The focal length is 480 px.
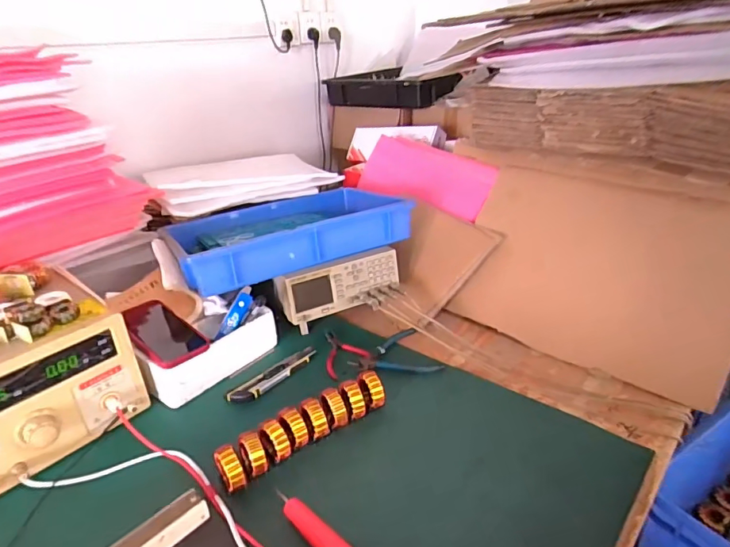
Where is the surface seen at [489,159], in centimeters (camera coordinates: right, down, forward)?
(24.9, -22.7, 95.0)

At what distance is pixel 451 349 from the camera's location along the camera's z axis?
0.785 meters

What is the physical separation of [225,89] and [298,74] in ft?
0.894

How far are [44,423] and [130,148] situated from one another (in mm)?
706

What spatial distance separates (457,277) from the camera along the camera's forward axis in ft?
2.754

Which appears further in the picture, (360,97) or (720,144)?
(360,97)

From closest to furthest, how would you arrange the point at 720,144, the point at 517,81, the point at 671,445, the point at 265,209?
1. the point at 671,445
2. the point at 720,144
3. the point at 517,81
4. the point at 265,209

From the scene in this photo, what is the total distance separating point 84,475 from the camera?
0.581m

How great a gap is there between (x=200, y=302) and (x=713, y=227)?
823 millimetres

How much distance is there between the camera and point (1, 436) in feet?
1.844

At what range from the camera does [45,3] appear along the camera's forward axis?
121.2 centimetres

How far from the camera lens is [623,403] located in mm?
660

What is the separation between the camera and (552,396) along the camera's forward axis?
0.683 m

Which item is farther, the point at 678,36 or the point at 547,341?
the point at 547,341

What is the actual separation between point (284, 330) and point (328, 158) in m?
0.872

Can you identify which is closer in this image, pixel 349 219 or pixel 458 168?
pixel 349 219

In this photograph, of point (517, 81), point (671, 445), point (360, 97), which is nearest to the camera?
point (671, 445)

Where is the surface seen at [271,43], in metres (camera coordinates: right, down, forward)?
(-0.259, -0.640, 1.324)

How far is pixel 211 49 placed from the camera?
1.191 meters

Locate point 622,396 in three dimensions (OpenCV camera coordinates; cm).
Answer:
(36.5, 17.5, 67.6)

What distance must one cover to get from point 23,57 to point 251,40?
0.655m

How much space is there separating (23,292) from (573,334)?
1.308 meters

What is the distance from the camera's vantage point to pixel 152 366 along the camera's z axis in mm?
693
